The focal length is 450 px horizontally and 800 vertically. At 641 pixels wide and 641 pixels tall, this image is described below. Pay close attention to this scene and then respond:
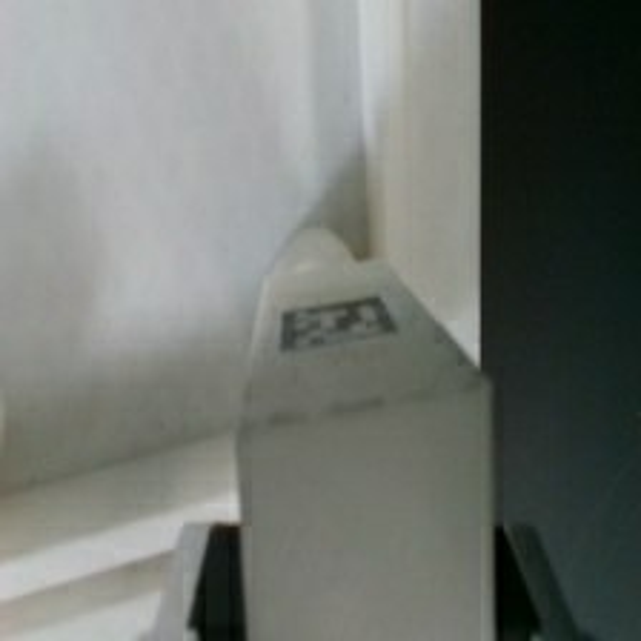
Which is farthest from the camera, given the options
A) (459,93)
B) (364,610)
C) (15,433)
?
(15,433)

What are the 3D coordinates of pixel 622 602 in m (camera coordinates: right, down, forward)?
(0.129, 0.070, 0.196)

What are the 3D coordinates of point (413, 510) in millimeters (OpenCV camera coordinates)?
(14, 17, 70)

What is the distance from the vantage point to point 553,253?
0.542ft

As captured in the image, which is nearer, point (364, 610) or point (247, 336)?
point (364, 610)

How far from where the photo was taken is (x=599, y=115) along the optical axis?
160 mm

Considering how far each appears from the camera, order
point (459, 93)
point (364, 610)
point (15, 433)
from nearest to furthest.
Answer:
point (364, 610), point (459, 93), point (15, 433)

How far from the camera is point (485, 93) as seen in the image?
152mm

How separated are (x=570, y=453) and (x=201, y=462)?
14.1 centimetres

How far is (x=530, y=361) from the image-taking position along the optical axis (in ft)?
0.560

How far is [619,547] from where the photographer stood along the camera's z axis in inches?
7.53

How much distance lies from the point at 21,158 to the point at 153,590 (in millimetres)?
81

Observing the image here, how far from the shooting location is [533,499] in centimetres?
18.0

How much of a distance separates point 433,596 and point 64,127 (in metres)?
0.125

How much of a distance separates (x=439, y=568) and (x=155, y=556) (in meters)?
0.090

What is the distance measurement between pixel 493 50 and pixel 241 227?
8.9 cm

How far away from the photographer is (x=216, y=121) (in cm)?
13.9

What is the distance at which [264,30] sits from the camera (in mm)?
136

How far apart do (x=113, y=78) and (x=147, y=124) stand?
1.1 centimetres

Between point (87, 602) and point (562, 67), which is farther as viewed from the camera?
point (562, 67)

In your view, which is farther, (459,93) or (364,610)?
(459,93)

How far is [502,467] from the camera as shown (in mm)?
175

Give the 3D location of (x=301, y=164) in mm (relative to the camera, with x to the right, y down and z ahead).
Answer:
(-7, -27, 145)
